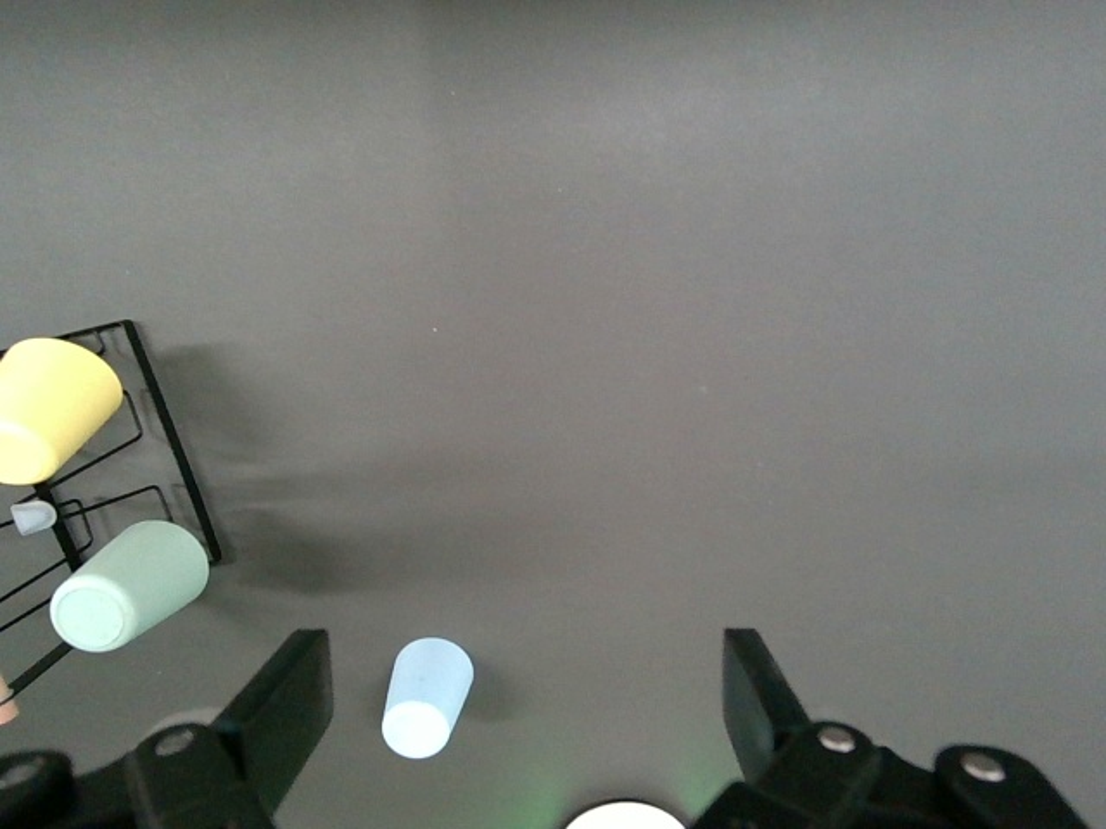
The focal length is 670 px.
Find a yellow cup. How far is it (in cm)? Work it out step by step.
Position in the image: (59, 392)
Endpoints: (61, 341), (61, 465)
Span in the image = 465 - 341 = 124 px
Actual span ≈ 8.7 cm
Depth = focal length * actual span / span in the image = 670 * 8.7 / 124 = 47.0 cm
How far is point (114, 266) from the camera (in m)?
0.55
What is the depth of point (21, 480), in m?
0.44
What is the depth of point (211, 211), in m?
0.53
